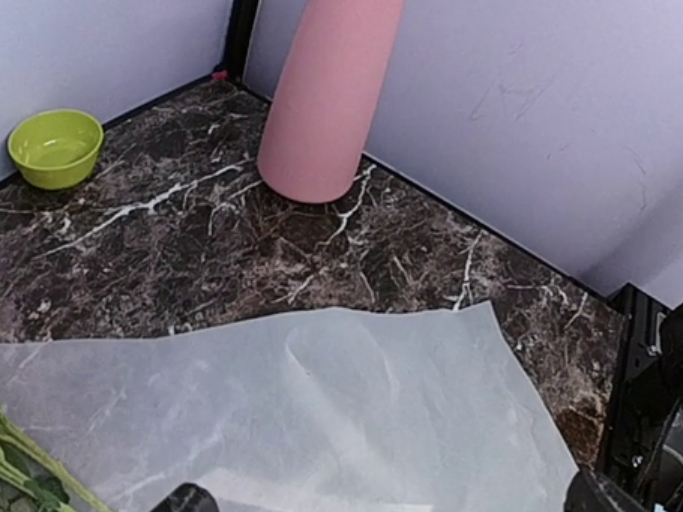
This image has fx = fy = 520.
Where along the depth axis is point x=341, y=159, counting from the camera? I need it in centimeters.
57.5 cm
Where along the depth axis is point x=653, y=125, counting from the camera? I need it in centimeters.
55.2 cm
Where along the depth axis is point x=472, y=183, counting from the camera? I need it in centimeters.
73.9 cm
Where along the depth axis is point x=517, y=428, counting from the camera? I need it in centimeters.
46.2 cm
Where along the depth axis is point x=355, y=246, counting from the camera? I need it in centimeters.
59.0 cm
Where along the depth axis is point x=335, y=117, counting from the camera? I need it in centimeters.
52.8 cm
